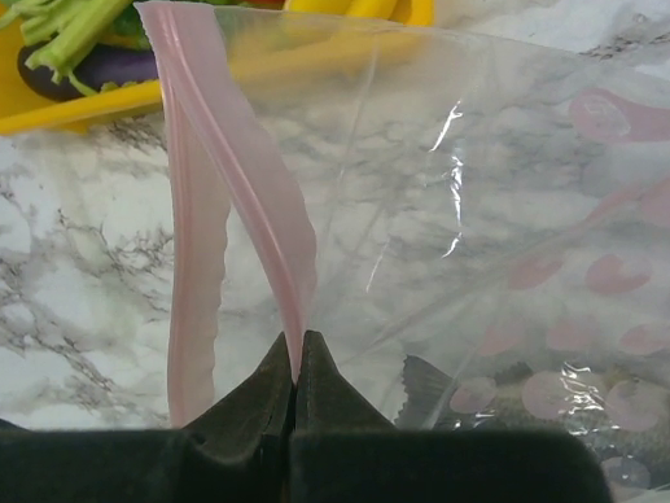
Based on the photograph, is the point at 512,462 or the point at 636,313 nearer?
the point at 512,462

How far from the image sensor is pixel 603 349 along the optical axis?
31.3 centimetres

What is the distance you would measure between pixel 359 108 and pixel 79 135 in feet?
0.88

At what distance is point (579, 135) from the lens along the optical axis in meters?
0.33

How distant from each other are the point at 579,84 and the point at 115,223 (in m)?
0.38

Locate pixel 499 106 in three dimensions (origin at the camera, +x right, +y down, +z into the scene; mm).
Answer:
(108, -95, 340)

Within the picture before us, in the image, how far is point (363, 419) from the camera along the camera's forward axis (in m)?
0.08

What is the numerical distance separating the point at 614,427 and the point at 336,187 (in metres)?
0.24

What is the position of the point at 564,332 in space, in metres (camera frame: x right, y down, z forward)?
(0.144, 0.051, 0.319)

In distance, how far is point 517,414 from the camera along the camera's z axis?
1.071 feet

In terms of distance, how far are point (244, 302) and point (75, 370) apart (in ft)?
0.63

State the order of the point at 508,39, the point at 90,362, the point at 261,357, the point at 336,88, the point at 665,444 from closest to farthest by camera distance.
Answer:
the point at 665,444 → the point at 508,39 → the point at 336,88 → the point at 261,357 → the point at 90,362

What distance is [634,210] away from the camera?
31.2 cm

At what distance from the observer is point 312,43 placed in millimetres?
362

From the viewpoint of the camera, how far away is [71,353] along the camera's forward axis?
1.523ft

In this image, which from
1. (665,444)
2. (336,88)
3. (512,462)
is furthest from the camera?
(336,88)

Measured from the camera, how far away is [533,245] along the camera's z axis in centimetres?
32.8

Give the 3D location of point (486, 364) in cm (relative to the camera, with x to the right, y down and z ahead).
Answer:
(9.9, 7.4, 33.1)

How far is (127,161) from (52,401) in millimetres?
242

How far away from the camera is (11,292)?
49.0 centimetres

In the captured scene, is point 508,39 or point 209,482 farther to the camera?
point 508,39

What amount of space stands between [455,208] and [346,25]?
0.465 ft

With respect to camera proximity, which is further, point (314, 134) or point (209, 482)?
point (314, 134)
